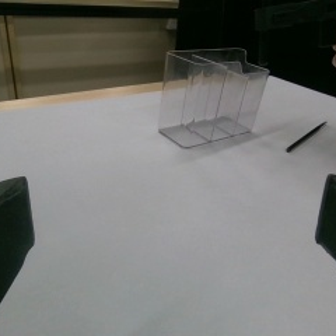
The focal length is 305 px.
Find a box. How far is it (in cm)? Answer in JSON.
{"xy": [210, 95], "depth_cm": 34.0}
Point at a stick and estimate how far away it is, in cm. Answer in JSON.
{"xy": [305, 137], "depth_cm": 41.7}
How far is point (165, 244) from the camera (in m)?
0.231
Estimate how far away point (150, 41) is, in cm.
170.3
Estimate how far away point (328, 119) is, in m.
0.489
